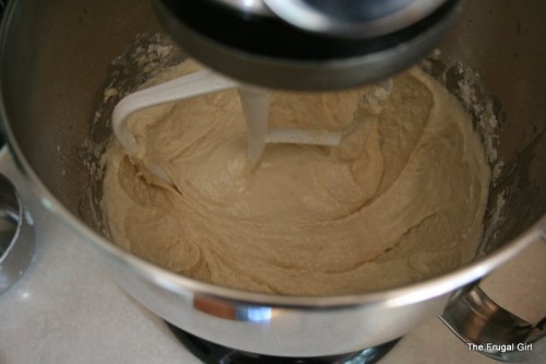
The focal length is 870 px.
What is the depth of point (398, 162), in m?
0.457
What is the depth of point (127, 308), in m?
0.410
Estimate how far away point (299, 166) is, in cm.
45.2
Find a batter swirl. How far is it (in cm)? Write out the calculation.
Location: (306, 190)
Edge pixels: (103, 200), (486, 184)
Span in pixels = √((486 − 103)² + (200 − 184)²) = 383 px
Real span ≈ 19.5 cm
Depth = focal length × real span ÷ span in pixels = 870 × 19.5 ÷ 383 = 44.3 cm
